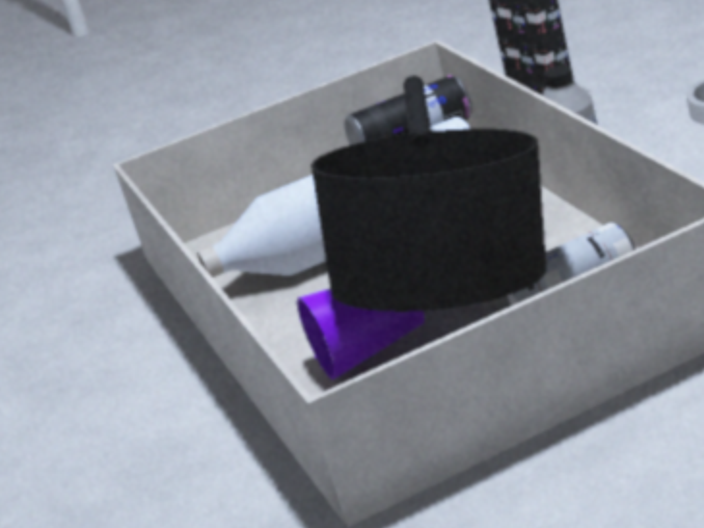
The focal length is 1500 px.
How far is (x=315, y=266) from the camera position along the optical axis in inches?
62.21

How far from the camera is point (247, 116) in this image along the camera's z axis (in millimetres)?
1683

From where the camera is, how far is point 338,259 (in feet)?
4.213

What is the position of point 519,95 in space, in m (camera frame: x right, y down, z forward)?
(0.176, -0.177, 1.567)

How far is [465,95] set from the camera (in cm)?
162.6

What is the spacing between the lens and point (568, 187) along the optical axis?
154.6cm

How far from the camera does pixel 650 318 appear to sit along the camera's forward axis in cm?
123.4

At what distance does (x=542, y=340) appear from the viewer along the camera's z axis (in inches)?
47.19

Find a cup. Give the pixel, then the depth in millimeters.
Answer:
(350, 330), 1339 millimeters

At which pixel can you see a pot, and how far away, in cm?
(431, 216), 122.4 cm

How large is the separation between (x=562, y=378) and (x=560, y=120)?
0.366 m

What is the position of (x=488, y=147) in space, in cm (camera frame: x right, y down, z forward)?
(12.7, -10.8, 138.5)

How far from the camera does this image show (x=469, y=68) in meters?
1.669
